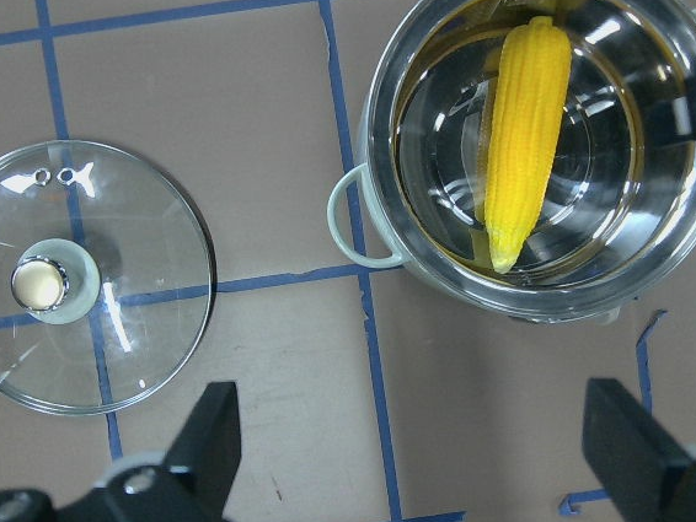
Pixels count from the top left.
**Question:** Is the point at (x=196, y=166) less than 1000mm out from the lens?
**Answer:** Yes.

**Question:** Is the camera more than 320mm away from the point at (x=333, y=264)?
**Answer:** Yes.

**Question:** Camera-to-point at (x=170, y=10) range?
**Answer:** Around 491mm.

